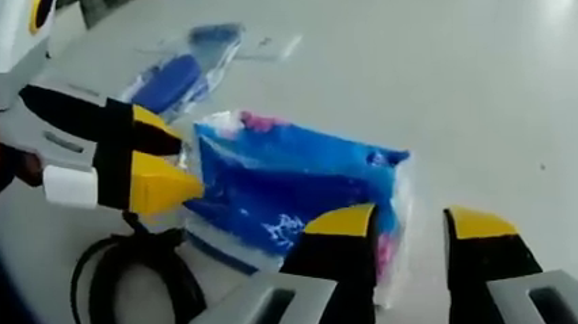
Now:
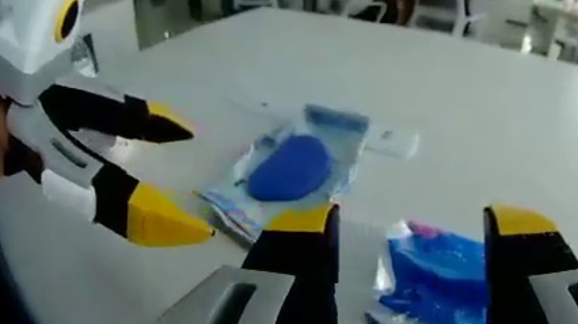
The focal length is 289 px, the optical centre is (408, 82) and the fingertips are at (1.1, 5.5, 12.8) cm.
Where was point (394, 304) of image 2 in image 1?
[203, 208]
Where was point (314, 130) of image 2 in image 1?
[192, 50]
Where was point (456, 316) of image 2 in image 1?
[279, 224]
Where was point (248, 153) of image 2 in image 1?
[135, 84]
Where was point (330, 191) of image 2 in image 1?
[186, 98]
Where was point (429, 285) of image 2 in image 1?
[242, 183]
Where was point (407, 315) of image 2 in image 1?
[217, 223]
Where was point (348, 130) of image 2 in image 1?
[220, 41]
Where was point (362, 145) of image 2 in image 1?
[232, 52]
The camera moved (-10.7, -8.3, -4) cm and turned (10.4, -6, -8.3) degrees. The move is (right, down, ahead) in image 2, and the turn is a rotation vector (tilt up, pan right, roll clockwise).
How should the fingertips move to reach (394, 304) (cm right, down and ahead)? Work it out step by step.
In image 1: (203, 208)
Lens distortion: too large to triangulate
Depth ~ 16.3 cm
Right of the camera ~ -1.0 cm
Down from the camera ~ 16.1 cm
From the fingertips = (right, down, depth) - fingertips = (-1.0, 16.1, 16.3) - (1.1, 5.5, 12.8) = (-2.1, 10.6, 3.5) cm
If I closed now, would that point be between the fingertips? no
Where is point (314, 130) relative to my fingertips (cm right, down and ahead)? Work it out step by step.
In image 1: (192, 50)
Lens distortion: too large to triangulate
Depth ~ 35.1 cm
Right of the camera ~ -12.1 cm
Down from the camera ~ 6.2 cm
From the fingertips = (right, down, depth) - fingertips = (-12.1, 6.2, 35.1) - (1.1, 5.5, 12.8) = (-13.2, 0.7, 22.3) cm
If I closed now, would that point be between the fingertips? no
